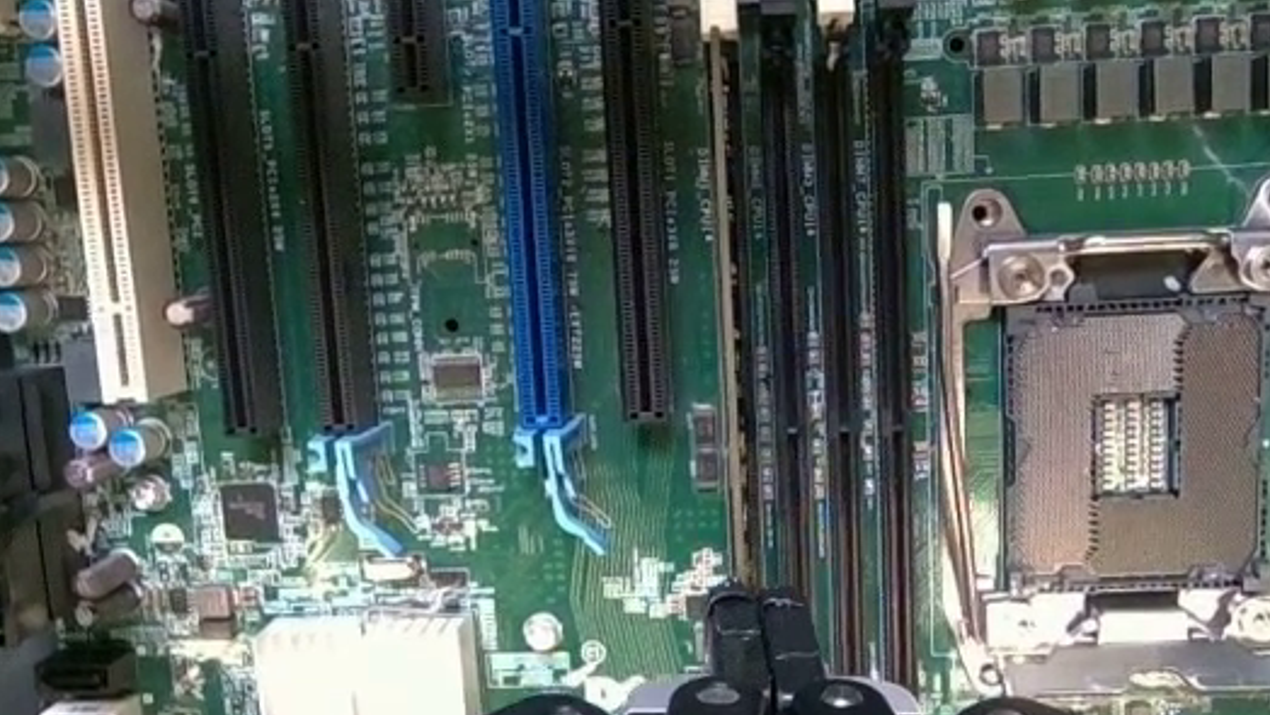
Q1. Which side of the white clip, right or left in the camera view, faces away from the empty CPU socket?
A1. Left.

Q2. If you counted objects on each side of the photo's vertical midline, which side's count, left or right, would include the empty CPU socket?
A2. Right.

